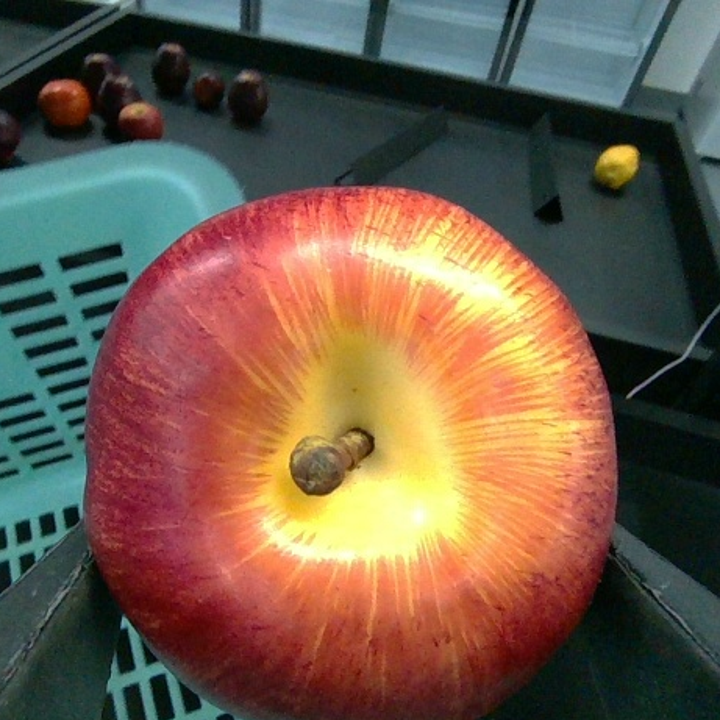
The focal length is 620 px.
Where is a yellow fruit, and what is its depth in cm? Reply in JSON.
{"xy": [617, 164], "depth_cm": 107.4}
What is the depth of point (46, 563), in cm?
7.7
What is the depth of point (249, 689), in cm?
7.2
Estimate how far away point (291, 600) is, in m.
0.069
